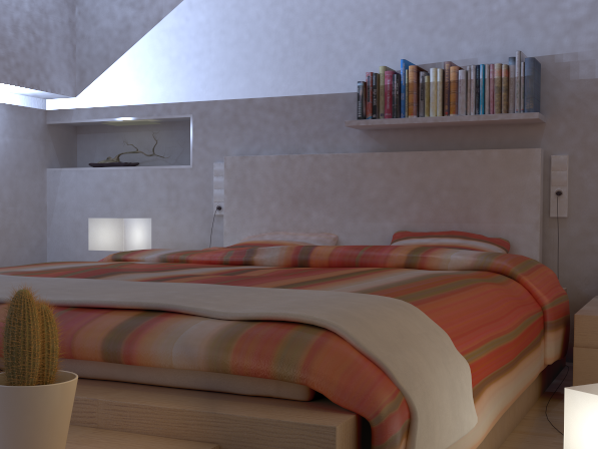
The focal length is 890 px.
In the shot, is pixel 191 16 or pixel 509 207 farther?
pixel 191 16

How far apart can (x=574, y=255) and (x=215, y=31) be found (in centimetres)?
223

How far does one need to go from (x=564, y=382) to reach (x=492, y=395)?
160 cm

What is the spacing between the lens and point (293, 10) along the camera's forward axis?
4.71 meters

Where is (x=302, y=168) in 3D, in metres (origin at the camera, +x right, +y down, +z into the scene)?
(0.01, -0.29, 4.60)

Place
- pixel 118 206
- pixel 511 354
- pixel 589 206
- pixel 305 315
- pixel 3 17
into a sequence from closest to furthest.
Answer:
pixel 305 315, pixel 511 354, pixel 589 206, pixel 3 17, pixel 118 206

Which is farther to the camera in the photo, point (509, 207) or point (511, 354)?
point (509, 207)

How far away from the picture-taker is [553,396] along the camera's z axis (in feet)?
11.2

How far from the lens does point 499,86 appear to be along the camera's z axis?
4.10 m

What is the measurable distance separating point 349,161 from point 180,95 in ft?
3.68

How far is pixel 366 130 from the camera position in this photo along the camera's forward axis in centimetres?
456

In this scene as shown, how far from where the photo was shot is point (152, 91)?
5067 mm

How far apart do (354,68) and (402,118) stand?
0.49m

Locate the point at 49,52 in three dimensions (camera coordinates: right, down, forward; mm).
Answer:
(-1429, -984, 5055)

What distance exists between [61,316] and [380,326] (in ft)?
2.13

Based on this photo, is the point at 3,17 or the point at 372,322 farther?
the point at 3,17

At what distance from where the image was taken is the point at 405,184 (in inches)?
172

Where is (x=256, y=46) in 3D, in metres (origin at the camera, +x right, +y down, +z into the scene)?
(-0.23, -0.96, 4.80)

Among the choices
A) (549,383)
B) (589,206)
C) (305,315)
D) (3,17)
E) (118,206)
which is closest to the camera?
(305,315)

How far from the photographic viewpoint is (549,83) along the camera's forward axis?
4.21 meters

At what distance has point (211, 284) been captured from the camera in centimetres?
244

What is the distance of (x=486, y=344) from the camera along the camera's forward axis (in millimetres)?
2233

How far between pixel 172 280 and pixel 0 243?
9.13 feet
